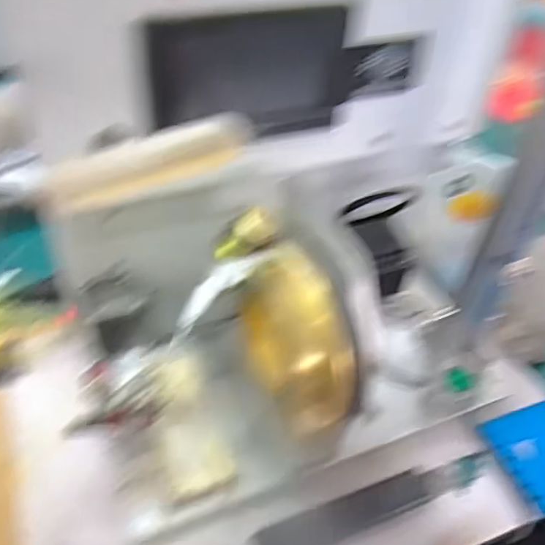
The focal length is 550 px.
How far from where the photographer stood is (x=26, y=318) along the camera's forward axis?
0.530m

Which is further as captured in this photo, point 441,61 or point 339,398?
point 441,61

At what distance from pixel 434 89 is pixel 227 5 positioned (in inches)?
7.17

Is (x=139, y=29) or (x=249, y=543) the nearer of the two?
(x=139, y=29)

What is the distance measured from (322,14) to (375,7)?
37 millimetres

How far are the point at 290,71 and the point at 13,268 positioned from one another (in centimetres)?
37.9

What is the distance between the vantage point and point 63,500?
400 mm

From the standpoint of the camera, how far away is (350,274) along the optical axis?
1.029ft

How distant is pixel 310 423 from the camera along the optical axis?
1.083 feet

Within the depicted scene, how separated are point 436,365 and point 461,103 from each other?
0.233 metres

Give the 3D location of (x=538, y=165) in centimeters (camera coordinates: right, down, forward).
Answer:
(18.4, -7.4, 38.6)

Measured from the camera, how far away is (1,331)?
518mm

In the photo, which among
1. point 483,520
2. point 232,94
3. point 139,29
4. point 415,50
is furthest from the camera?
point 483,520

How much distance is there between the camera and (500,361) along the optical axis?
0.510m

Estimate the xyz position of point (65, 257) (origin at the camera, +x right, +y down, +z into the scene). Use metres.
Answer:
(-0.158, -0.012, 0.418)

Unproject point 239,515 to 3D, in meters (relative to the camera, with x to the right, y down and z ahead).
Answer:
(-0.024, 0.176, 0.404)

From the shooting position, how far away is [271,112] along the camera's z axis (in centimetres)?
35.7

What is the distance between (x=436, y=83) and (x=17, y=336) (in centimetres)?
42.6

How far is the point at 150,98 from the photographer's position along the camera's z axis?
1.053 feet

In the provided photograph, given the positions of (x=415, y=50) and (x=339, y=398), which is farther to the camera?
(x=415, y=50)

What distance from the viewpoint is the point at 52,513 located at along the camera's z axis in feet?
1.300

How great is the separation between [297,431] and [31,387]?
26.3cm

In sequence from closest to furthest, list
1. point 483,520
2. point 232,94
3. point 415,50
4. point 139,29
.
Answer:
point 139,29 < point 232,94 < point 415,50 < point 483,520
